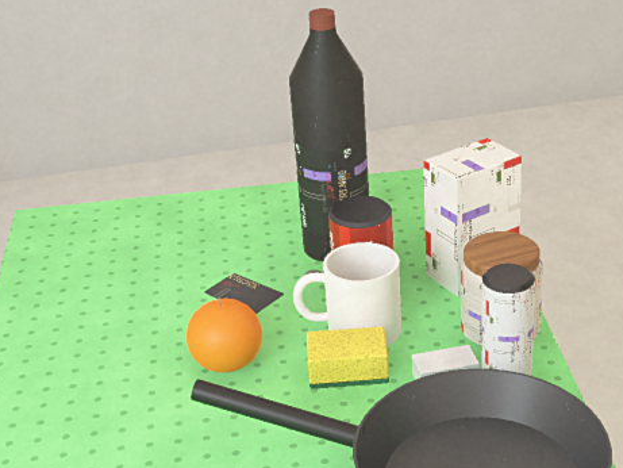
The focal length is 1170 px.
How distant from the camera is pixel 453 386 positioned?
3.892 ft

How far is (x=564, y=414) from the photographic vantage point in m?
1.142

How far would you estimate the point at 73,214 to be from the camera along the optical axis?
5.356 ft

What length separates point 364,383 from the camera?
1250 millimetres

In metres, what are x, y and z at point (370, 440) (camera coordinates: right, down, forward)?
(0.057, 0.199, 1.128)

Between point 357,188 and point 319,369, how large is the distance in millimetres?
281

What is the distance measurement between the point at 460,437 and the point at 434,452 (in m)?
0.034

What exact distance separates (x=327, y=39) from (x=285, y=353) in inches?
14.26

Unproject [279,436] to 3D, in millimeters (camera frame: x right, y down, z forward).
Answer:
(-33, 205, 1190)

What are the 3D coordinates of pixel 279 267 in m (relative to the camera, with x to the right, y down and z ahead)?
(-0.040, 0.042, 1.474)

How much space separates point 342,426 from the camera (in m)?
1.122

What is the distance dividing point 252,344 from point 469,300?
240 millimetres

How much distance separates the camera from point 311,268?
1.466m

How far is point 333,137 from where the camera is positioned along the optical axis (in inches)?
54.56

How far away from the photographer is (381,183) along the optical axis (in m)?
1.650

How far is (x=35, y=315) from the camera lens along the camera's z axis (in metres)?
1.417
